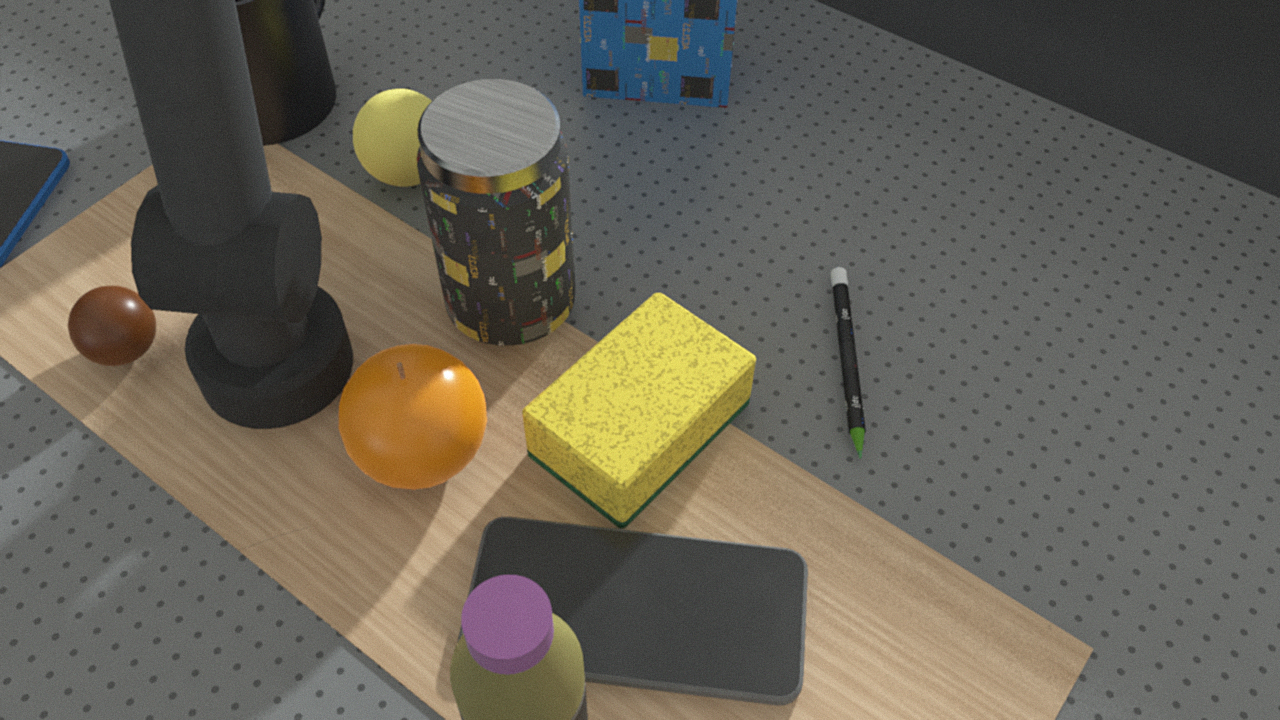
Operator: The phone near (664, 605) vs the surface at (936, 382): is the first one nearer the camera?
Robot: yes
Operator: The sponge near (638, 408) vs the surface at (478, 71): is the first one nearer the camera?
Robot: yes
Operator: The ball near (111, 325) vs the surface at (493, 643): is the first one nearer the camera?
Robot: no
